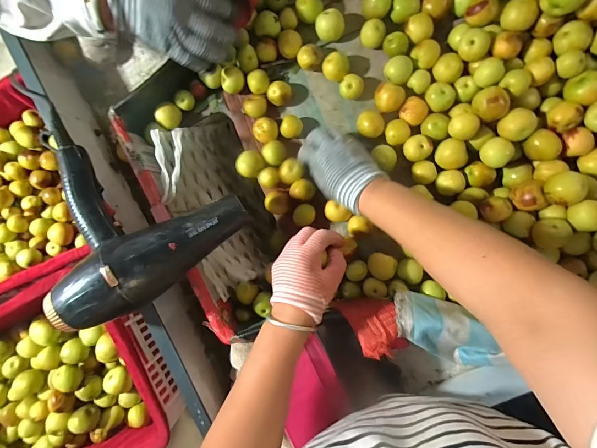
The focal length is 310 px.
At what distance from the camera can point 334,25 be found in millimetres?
443

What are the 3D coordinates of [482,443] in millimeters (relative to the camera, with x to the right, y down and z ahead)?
(126, 150, 215)

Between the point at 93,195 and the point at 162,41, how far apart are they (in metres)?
0.208

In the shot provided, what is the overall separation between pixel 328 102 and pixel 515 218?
0.994 ft

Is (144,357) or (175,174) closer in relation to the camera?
(175,174)

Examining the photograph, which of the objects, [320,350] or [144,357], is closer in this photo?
[320,350]

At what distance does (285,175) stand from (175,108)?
0.669 feet

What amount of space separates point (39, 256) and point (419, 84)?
0.743 meters

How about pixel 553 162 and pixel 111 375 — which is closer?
pixel 553 162

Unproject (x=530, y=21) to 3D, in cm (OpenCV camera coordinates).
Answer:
(28.6, -24.9, 38.8)

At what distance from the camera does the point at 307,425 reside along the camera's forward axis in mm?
432

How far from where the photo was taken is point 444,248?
11.92 inches

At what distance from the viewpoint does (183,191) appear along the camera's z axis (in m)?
0.496

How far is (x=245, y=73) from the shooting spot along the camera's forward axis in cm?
47.4

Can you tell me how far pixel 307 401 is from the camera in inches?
17.33

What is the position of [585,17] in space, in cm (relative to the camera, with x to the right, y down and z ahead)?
(33.5, -24.1, 36.8)

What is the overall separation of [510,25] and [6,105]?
0.833 metres

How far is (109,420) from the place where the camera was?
580mm

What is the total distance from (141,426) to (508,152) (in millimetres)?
741

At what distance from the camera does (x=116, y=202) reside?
48.0 centimetres

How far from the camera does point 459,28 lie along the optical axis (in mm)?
429
